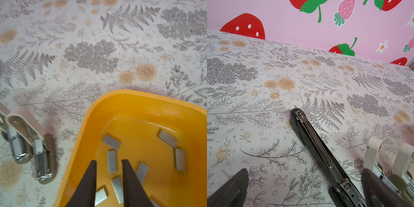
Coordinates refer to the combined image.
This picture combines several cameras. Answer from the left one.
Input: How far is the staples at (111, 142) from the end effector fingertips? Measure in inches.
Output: 3.6 in
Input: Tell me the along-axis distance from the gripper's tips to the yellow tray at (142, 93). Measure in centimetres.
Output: 7.2 cm
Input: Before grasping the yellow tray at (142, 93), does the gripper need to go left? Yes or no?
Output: no
